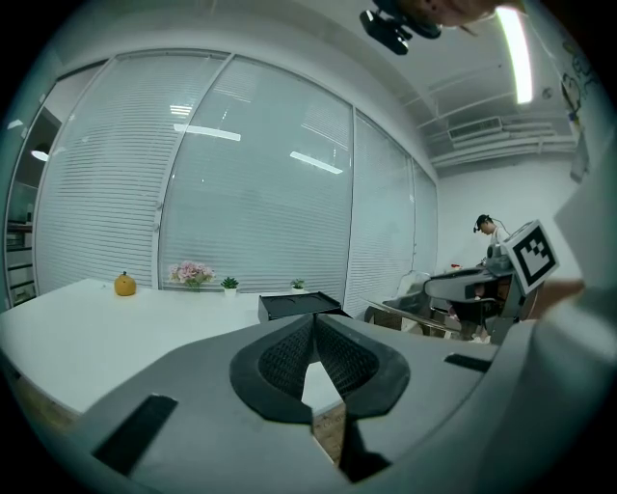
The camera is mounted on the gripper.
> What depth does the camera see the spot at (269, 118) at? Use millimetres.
697 millimetres.
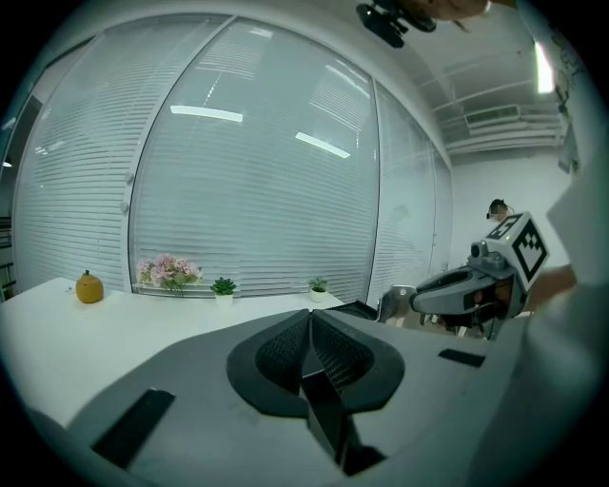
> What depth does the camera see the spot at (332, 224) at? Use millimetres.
624 millimetres.
